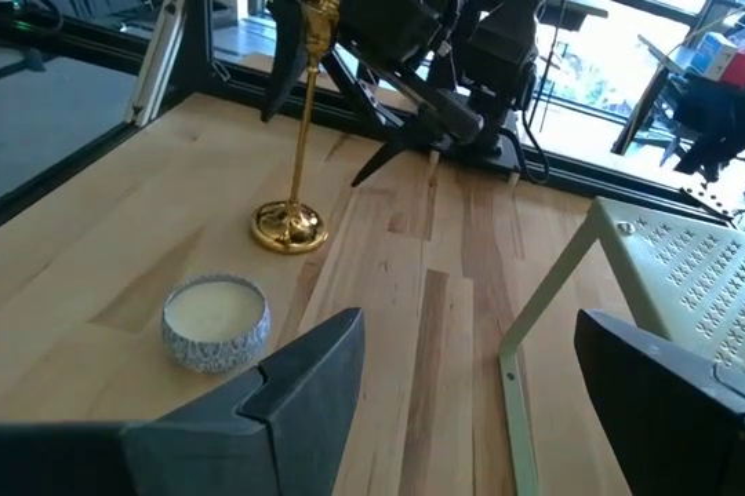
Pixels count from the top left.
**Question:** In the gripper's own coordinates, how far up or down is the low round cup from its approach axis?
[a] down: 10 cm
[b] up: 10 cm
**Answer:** a

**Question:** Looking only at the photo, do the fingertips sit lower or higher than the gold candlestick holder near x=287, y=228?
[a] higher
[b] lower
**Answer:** b

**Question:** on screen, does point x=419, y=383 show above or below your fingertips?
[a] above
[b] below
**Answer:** b

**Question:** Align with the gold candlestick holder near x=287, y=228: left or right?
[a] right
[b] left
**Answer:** b

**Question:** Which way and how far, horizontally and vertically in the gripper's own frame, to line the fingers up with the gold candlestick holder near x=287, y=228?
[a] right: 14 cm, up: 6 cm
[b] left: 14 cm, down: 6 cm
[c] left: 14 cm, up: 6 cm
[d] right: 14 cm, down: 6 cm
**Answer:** b

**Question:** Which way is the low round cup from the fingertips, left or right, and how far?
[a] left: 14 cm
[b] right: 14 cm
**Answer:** a

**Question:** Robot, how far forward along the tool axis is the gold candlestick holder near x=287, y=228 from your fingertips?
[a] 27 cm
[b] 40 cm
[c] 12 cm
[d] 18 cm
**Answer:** a

